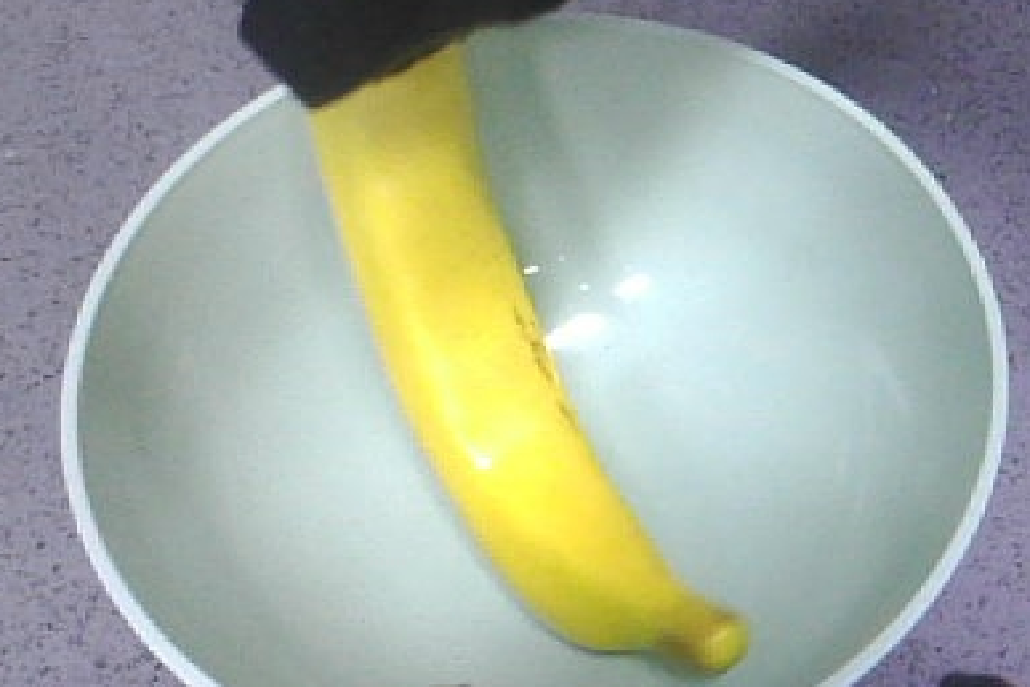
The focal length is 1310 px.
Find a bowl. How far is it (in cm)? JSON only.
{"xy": [767, 302], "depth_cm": 35.5}
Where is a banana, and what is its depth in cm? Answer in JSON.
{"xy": [448, 304], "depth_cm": 30.2}
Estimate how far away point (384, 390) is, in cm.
34.2
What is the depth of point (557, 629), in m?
0.318
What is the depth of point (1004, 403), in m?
0.272
